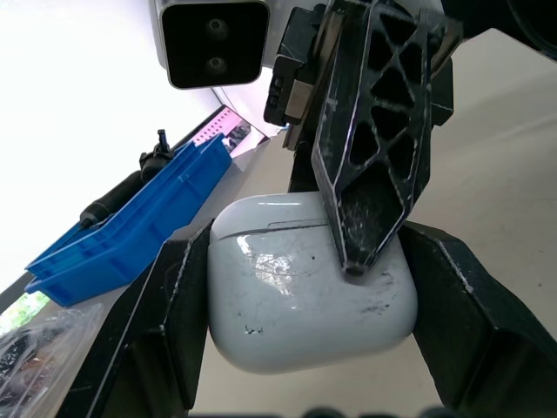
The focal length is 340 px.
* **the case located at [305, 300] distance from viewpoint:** 7.3 cm
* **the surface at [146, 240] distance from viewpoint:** 42.7 cm
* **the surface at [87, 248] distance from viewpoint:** 41.9 cm
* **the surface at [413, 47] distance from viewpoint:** 8.3 cm
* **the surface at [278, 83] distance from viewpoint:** 12.3 cm
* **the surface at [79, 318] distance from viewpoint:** 37.4 cm
